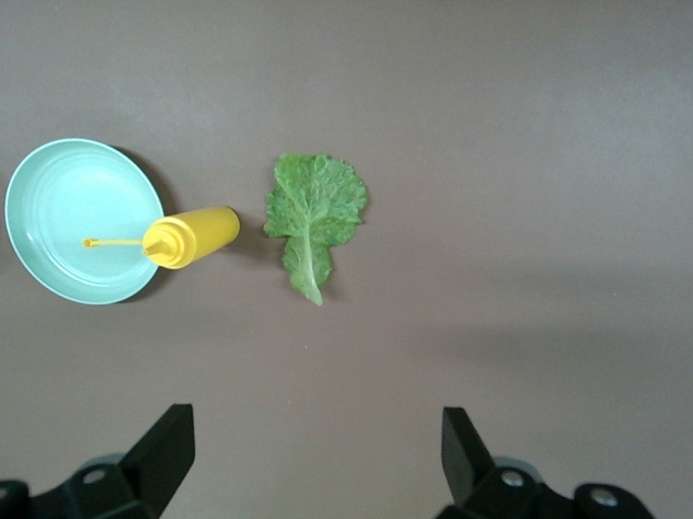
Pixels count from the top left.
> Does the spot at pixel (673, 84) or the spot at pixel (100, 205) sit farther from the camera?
the spot at pixel (100, 205)
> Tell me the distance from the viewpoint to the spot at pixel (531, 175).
0.479 m
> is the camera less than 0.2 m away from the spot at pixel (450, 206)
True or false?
false
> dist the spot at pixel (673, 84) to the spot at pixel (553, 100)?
0.125 m
